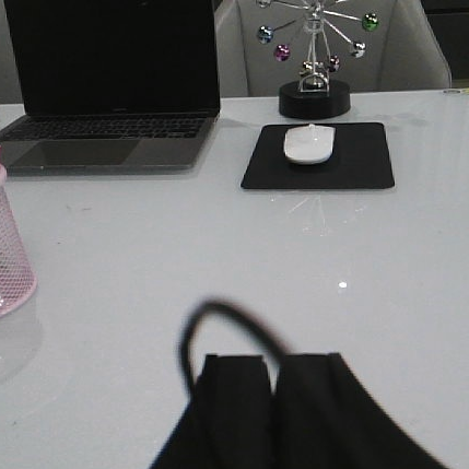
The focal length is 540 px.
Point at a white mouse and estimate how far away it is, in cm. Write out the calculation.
Pixel: (307, 142)
Endpoints: (284, 141), (332, 147)
Span in the image = sqrt((332 - 284)^2 + (147 - 141)^2) = 48 px
Real span: about 5.8 cm
Depth = focal length * real span / span in the image = 540 * 5.8 / 48 = 65.2 cm
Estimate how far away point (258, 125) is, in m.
0.756
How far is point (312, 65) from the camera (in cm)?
77.0
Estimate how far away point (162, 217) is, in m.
0.537
